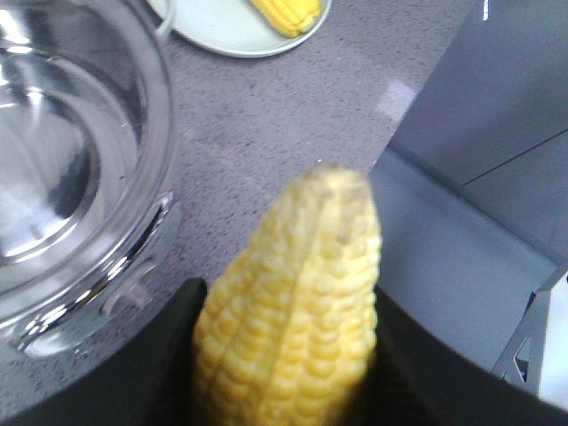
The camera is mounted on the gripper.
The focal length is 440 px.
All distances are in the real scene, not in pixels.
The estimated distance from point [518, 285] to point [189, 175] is 55.2 inches.
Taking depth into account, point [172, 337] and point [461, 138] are 49.0 inches apart.
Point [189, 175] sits 15.2 inches from the camera.
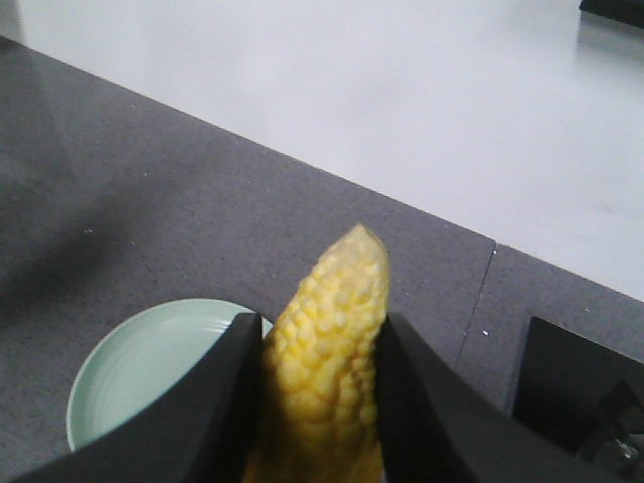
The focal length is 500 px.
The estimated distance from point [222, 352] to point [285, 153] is 26.4 inches.
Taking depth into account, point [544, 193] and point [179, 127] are 20.7 inches apart.
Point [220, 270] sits 22.6 inches from the camera.
